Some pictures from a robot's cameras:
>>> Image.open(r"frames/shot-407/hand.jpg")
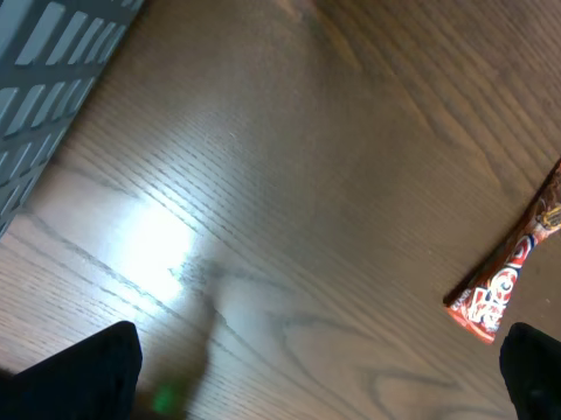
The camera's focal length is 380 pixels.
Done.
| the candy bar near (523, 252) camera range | 12.3 in |
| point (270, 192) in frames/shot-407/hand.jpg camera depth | 12.3 in |
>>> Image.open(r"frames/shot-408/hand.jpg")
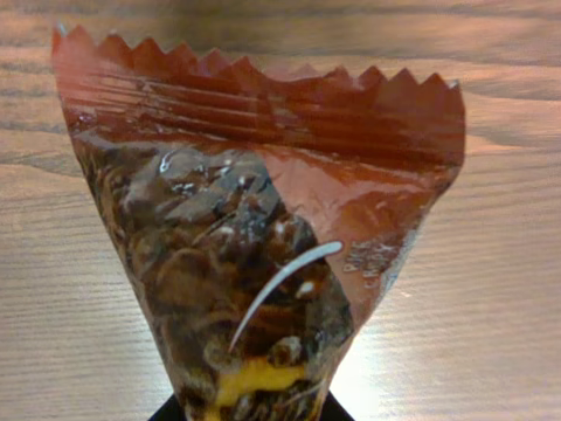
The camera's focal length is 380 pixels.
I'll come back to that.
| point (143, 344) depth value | 7.3 in |
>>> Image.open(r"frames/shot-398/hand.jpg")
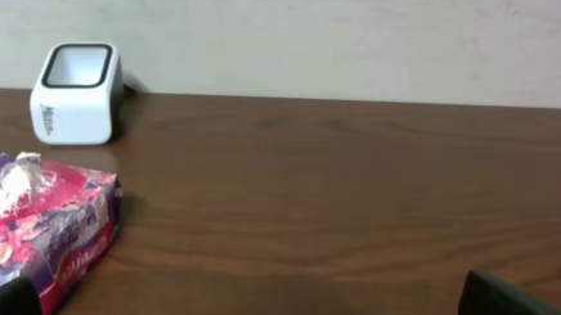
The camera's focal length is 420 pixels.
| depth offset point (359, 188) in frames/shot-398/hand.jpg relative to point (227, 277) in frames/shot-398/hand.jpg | 4.5 in |
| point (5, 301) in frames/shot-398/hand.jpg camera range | 3.1 in |
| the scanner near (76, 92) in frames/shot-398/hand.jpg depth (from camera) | 17.2 in |
